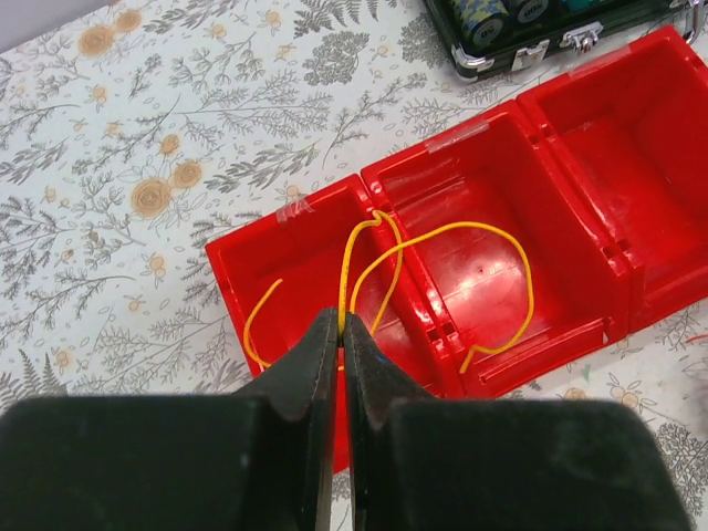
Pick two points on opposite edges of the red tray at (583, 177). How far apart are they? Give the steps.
Actual span ≈ 17.8 cm
Edge pixels: (441, 135), (551, 369)
Apparent span = √((551 - 441)² + (369 - 135)²) = 259 px
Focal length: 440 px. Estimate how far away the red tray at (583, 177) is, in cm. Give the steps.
Depth = focal length · actual span / apparent span = 440 · 17.8 / 259 = 30.2 cm
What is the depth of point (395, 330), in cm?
35.0
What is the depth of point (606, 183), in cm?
35.5
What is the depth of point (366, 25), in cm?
42.1
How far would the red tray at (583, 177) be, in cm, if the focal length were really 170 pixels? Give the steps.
Depth = focal length · actual span / apparent span = 170 · 17.8 / 259 = 11.7 cm
